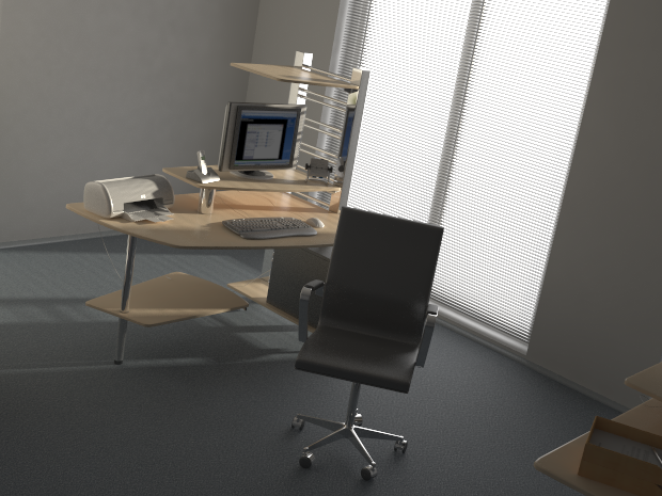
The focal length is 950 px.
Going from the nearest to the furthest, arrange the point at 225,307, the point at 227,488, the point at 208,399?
the point at 227,488, the point at 208,399, the point at 225,307

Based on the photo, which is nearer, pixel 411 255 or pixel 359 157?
pixel 411 255

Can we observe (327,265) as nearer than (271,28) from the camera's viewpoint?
Yes

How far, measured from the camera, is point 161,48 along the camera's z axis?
6.49m

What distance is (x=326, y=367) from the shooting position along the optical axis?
3.95 meters

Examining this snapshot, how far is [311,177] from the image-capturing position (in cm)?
549

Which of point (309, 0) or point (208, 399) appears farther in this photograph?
point (309, 0)

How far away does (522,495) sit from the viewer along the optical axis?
13.9 ft

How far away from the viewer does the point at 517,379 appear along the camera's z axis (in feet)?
17.8

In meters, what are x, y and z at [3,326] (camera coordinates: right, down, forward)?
(-1.69, 0.41, 5.06)

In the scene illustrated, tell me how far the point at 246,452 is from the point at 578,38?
3005 millimetres

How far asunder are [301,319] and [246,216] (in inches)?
45.4

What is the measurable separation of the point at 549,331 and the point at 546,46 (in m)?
1.69

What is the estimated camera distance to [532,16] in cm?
543

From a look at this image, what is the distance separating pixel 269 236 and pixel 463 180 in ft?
5.42

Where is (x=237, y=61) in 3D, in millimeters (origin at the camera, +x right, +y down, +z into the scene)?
(-682, -1373, 6982)

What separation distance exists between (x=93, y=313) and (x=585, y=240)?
9.16ft

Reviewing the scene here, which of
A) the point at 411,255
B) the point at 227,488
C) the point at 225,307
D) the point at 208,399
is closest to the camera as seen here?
the point at 227,488

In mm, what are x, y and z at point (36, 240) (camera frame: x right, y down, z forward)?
(-1895, -52, 6295)

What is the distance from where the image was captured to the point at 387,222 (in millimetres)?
4346

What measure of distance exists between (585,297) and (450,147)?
131cm

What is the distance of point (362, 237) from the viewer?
4360 millimetres

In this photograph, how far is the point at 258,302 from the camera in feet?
18.3
